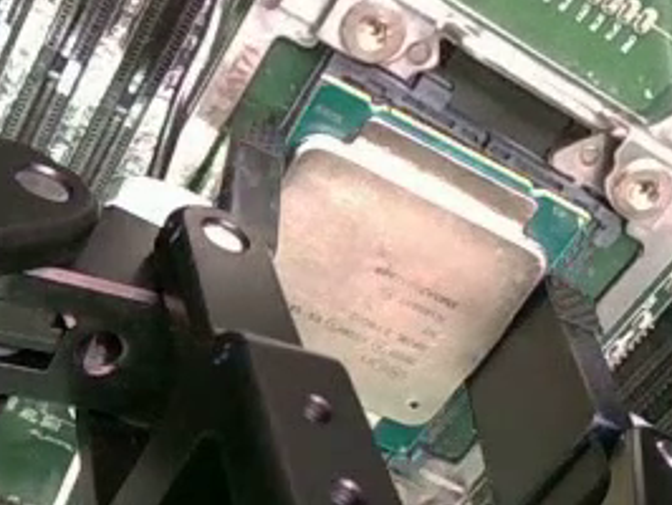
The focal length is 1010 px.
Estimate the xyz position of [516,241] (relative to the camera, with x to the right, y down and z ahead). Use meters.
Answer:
(0.027, -0.002, 0.149)

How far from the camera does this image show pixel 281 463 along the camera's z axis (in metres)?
0.079

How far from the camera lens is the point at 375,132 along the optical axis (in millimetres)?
141

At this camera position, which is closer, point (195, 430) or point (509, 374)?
point (195, 430)

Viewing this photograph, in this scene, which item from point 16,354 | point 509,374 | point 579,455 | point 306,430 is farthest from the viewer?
point 509,374

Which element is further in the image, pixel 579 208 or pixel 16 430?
pixel 16 430

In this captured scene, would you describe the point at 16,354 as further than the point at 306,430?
Yes

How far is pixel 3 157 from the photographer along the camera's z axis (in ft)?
0.357

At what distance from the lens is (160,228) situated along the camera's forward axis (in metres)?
0.120

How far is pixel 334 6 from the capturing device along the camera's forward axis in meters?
0.134

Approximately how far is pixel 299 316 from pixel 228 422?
0.211 feet

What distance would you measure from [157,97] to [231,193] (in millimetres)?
23

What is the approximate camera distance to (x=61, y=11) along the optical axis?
13.6cm

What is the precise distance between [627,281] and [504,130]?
0.033 meters

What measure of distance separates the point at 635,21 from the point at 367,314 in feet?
0.189

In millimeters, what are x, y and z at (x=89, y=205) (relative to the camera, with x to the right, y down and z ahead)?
(-27, -5, 110)

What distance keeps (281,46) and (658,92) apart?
5.4cm

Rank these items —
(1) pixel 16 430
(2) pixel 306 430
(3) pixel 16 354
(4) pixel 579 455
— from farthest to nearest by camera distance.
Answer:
(1) pixel 16 430
(4) pixel 579 455
(3) pixel 16 354
(2) pixel 306 430

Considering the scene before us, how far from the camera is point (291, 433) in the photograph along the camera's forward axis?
0.270 feet

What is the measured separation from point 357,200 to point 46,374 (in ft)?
0.180

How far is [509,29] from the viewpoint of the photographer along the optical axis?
0.140 meters

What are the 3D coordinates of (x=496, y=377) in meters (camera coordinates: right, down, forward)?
(0.025, 0.019, 0.154)

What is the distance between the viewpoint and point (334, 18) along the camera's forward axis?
0.437ft
